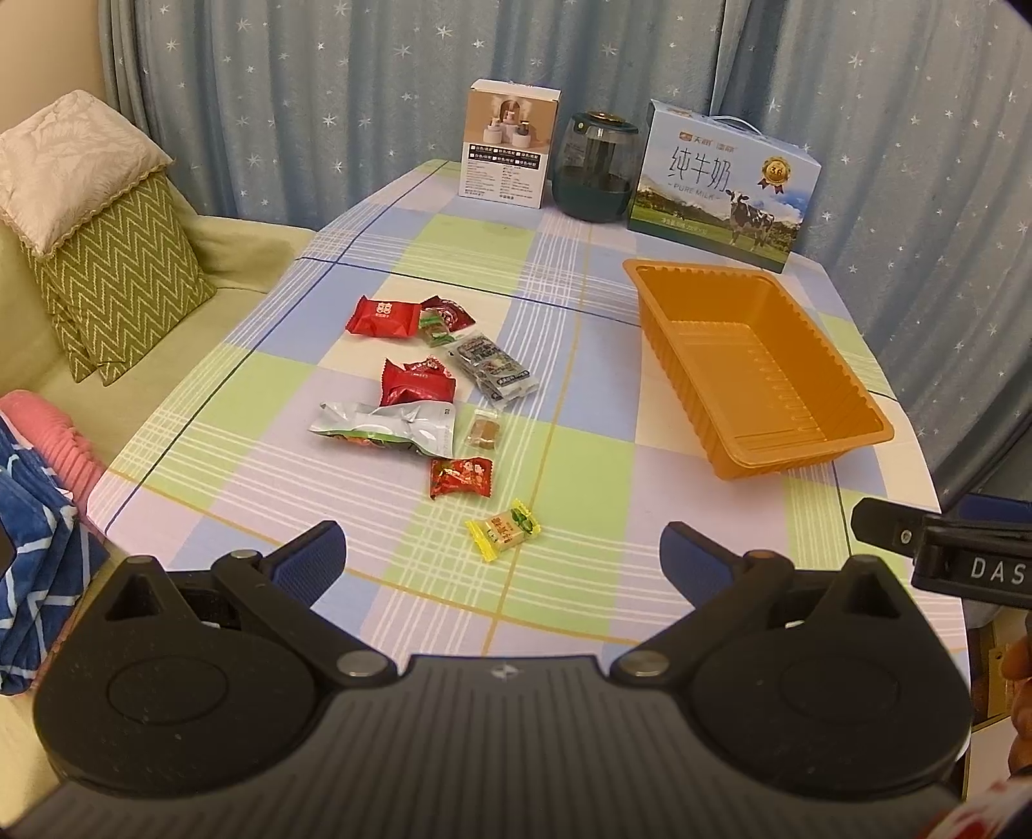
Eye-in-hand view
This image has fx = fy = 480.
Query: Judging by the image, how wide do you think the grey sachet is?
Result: 4.1 cm.
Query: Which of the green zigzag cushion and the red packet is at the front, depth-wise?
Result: The red packet.
